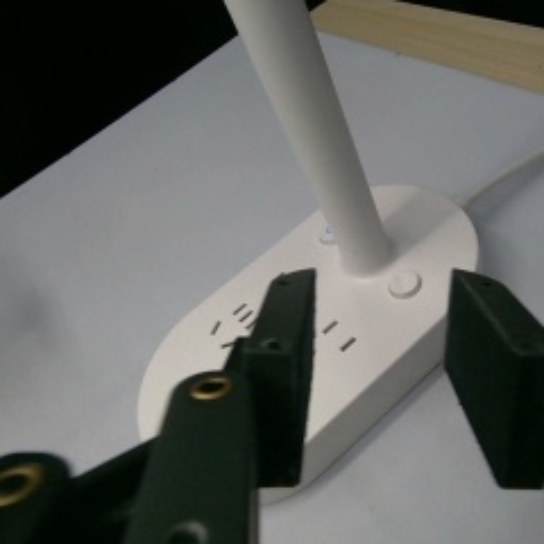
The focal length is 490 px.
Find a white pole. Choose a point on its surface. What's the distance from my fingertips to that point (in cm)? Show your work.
Where the fingertips would meet: pixel (371, 300), depth ≈ 11.2 cm
White pole: pixel (275, 26), depth ≈ 14.3 cm
Forward = object depth - fingertip depth = 14.3 - 11.2 = 3.1 cm
Right of the fingertips ≈ -2.5 cm
Down from the fingertips ≈ -7.8 cm
Distance = sqrt(forward^2 + right^2 + down^2) = sqrt(3.1^2 + (-2.5)^2 + (-7.8)^2) = 8.8 cm
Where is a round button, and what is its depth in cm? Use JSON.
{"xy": [404, 282], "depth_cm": 21.7}
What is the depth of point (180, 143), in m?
0.420
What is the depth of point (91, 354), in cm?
29.8
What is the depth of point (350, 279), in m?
0.230
